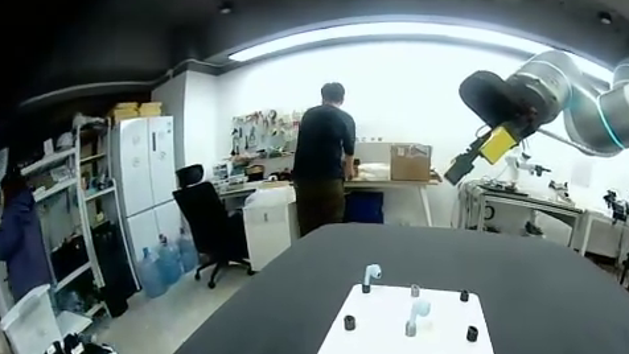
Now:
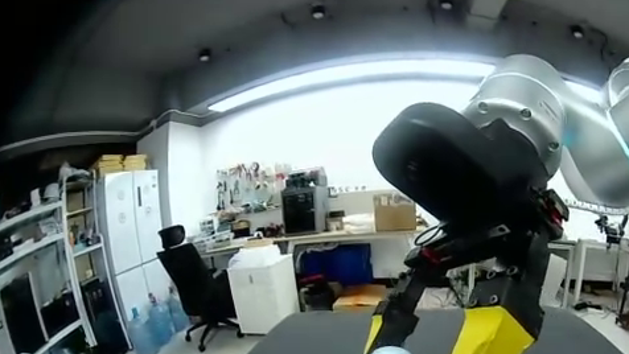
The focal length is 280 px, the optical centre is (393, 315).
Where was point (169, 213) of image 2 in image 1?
[183, 158]
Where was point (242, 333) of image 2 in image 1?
[252, 271]
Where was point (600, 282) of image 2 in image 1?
[603, 256]
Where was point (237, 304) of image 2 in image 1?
[249, 243]
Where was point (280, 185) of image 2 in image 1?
[296, 132]
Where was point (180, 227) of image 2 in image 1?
[198, 166]
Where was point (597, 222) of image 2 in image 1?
[606, 198]
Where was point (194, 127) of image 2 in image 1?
[212, 76]
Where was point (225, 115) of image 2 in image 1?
[244, 65]
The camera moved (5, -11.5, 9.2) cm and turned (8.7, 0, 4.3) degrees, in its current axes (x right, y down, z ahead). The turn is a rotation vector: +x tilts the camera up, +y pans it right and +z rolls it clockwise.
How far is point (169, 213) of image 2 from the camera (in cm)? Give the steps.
Same point in image 1: (183, 158)
Lens distortion: too large to triangulate
Estimated depth: about 232.3 cm
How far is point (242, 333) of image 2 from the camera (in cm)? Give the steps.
Same point in image 1: (252, 271)
Lens distortion: too large to triangulate
Estimated depth: about 219.6 cm
